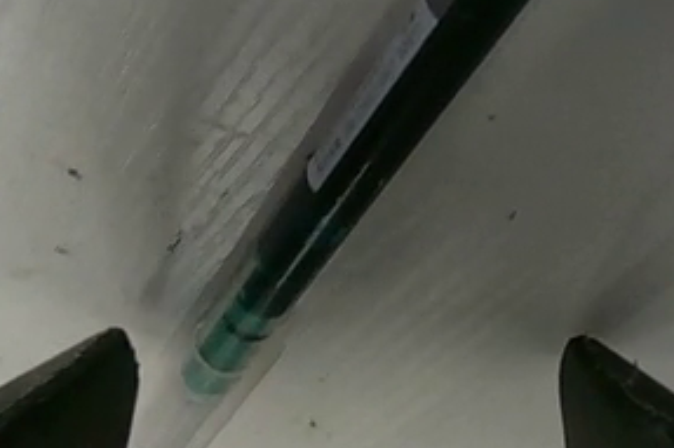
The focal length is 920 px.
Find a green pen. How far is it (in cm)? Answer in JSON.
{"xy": [407, 83], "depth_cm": 10.7}
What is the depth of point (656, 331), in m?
0.15
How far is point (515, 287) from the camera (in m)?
0.14
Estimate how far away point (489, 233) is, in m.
0.14
